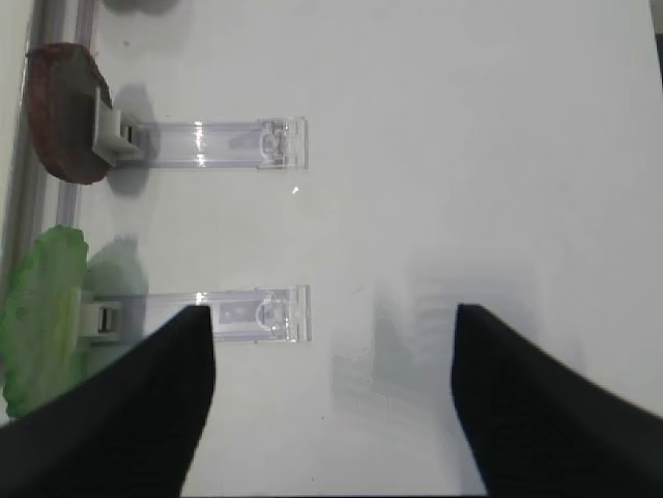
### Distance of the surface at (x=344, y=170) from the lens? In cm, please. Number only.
37.3

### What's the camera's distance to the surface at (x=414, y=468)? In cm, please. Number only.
33.2

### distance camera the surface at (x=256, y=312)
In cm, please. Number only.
35.2

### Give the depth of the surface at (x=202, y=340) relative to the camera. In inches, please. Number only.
4.3

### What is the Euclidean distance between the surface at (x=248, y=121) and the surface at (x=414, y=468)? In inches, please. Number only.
10.6

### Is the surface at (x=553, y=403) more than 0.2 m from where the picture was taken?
no

